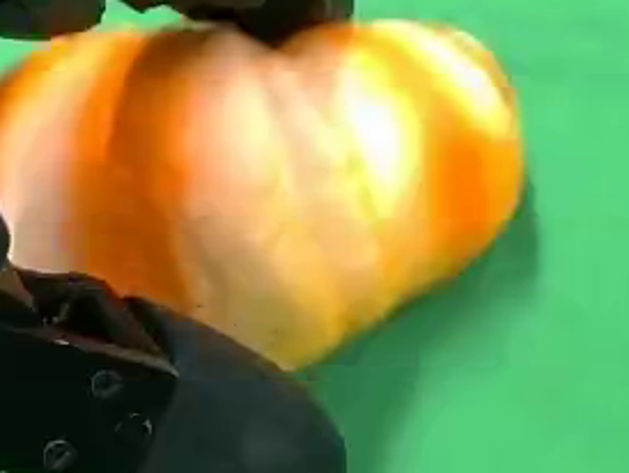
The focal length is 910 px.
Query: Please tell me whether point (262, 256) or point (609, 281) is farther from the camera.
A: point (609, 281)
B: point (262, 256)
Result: A
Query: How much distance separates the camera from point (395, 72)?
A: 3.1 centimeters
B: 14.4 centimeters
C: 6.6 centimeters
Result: B
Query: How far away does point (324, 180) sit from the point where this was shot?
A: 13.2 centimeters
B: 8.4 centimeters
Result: A
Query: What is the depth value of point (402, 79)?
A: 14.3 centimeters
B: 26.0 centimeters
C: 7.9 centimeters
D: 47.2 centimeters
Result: A
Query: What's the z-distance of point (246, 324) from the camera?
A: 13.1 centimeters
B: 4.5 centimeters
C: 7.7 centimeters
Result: A
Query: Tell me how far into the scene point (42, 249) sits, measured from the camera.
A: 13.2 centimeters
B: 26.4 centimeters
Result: A
